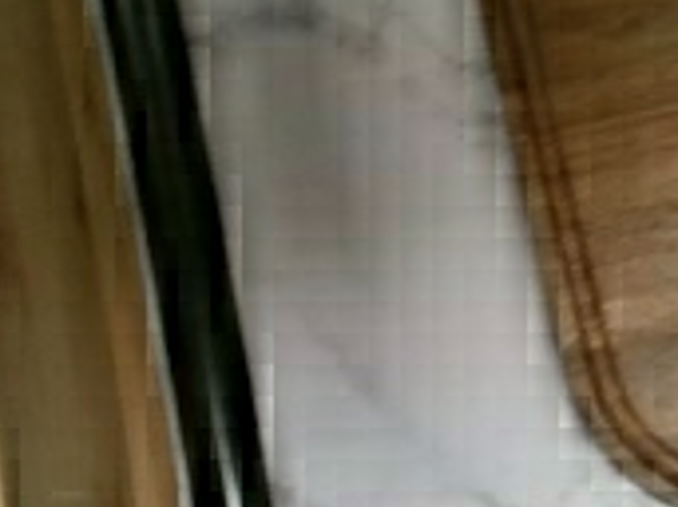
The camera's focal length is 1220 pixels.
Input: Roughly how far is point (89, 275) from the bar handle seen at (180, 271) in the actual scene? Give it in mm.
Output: 72 millimetres
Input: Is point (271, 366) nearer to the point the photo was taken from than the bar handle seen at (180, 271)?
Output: No
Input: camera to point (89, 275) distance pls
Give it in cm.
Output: 38.9 centimetres
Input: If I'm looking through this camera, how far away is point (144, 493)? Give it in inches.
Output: 15.5 inches
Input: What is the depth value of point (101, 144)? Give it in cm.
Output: 41.9 centimetres
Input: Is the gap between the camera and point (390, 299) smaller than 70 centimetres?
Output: Yes
